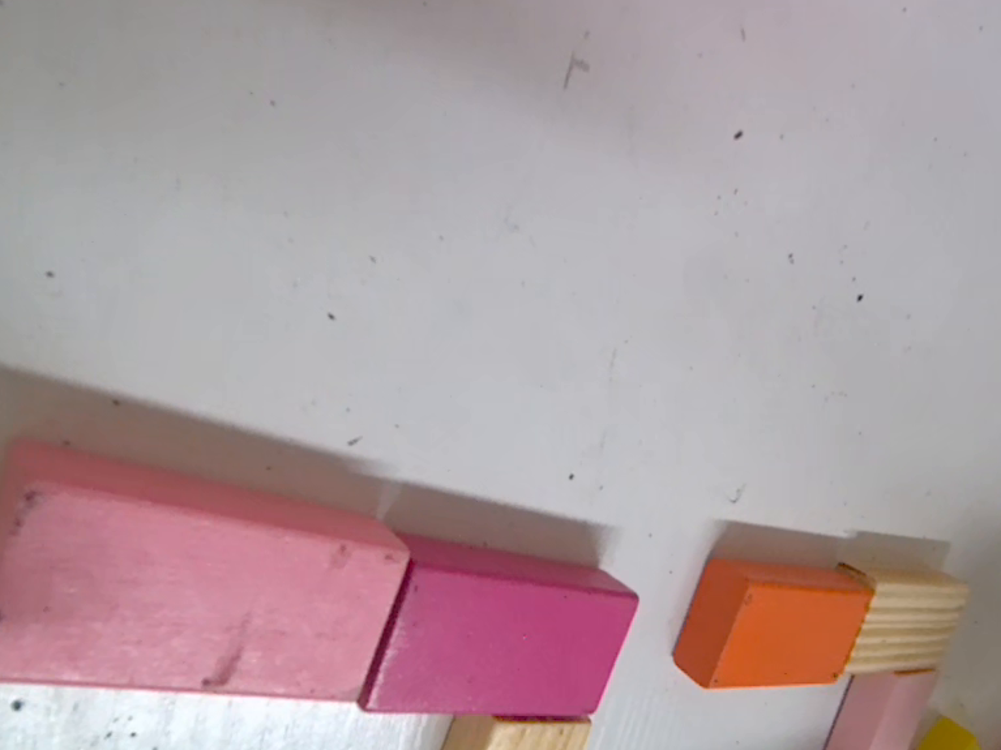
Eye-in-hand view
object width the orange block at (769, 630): 3cm
